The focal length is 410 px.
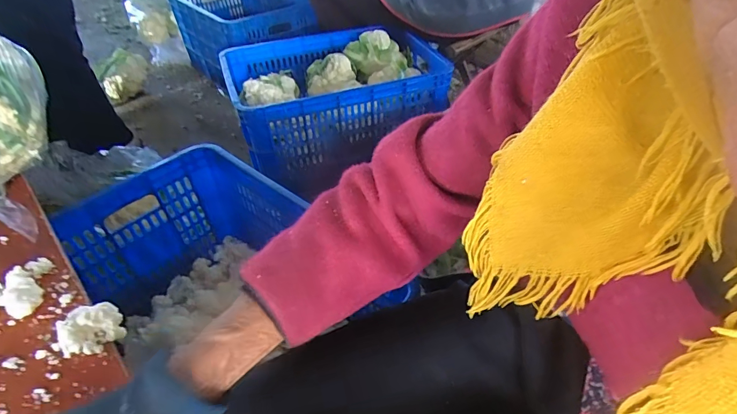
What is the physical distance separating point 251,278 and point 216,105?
121.6 cm

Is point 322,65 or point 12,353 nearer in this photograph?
point 12,353

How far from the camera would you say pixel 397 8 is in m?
1.011

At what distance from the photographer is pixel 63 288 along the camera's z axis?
1.390 feet

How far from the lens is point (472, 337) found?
340 mm

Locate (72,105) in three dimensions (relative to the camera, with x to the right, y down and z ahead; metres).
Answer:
(-0.740, -0.253, 1.047)

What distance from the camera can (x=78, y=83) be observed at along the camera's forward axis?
3.417ft

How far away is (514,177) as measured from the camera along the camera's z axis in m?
0.220

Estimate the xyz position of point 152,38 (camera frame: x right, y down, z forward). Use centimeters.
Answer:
(-78.2, -61.1, 151.1)

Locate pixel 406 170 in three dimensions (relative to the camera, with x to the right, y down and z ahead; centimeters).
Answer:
(3.0, -2.9, 31.7)

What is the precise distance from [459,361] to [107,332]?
318mm

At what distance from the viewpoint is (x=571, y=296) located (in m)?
0.219

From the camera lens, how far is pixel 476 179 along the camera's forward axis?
29.5 cm

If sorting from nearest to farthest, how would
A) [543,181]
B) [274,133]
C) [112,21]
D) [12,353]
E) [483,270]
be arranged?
[543,181], [483,270], [12,353], [274,133], [112,21]

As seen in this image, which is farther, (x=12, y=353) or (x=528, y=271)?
(x=12, y=353)

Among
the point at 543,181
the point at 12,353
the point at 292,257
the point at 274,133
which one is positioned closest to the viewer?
the point at 543,181

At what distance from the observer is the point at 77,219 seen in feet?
2.096

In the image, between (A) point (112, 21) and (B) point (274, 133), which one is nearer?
(B) point (274, 133)

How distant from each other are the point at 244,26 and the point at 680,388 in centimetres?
125.8

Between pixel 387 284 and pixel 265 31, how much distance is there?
3.680 ft

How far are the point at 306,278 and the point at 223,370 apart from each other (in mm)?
82

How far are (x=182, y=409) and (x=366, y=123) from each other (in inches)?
31.32

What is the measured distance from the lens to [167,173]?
73.0 cm
